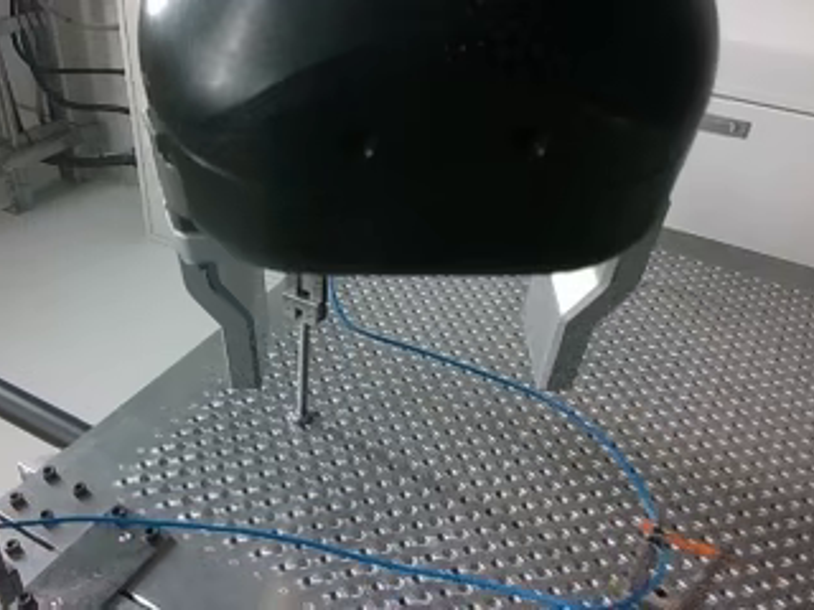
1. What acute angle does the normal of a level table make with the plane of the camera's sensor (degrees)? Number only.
34
